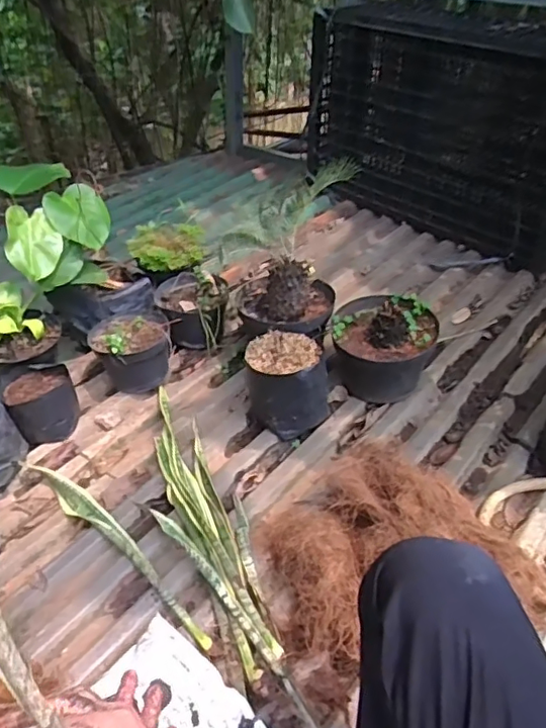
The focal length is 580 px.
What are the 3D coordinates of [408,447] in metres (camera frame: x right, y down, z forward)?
(0.266, 0.163, 1.127)

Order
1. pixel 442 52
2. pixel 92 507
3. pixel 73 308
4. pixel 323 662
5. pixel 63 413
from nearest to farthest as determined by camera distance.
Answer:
pixel 323 662
pixel 92 507
pixel 63 413
pixel 73 308
pixel 442 52

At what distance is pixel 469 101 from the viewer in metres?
1.503

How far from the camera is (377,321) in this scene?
114.2cm

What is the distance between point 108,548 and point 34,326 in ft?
1.702

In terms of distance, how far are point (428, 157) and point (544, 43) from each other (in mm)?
375

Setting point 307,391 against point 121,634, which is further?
point 307,391

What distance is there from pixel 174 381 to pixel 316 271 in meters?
0.558

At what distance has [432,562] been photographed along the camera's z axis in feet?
1.475

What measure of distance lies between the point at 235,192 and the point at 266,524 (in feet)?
4.395

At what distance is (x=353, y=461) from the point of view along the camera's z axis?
967 mm

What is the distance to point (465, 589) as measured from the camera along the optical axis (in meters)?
0.435

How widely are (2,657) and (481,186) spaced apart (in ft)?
5.230

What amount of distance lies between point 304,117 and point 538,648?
1848mm

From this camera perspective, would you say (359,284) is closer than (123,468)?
No

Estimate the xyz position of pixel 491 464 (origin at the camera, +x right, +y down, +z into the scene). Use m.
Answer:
(0.414, 0.190, 1.087)

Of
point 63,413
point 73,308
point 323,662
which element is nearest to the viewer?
point 323,662

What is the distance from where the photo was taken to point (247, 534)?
96.9 cm

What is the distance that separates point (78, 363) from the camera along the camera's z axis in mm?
1323

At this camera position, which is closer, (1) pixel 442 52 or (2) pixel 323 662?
(2) pixel 323 662

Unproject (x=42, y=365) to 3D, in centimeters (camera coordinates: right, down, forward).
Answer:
(-45.6, 0.3, 114.2)

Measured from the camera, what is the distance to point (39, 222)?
1.169 m

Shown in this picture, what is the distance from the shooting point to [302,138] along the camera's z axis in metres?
1.999
